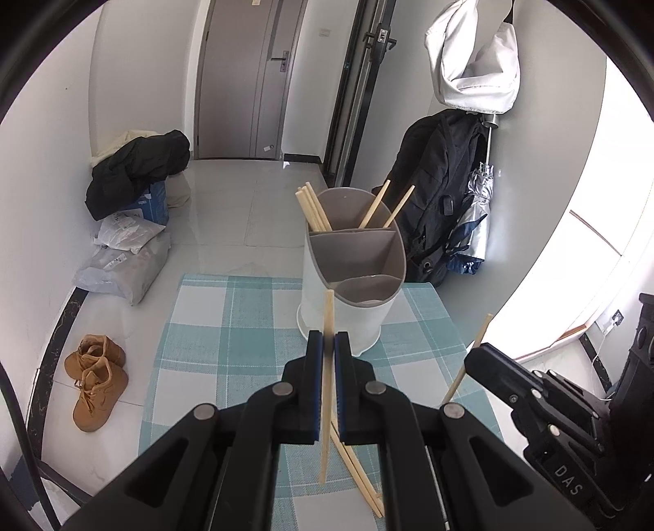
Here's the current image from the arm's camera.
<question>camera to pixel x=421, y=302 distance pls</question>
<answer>41.9 cm.</answer>
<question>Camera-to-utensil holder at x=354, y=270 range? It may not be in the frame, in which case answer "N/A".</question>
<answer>29.7 cm.</answer>
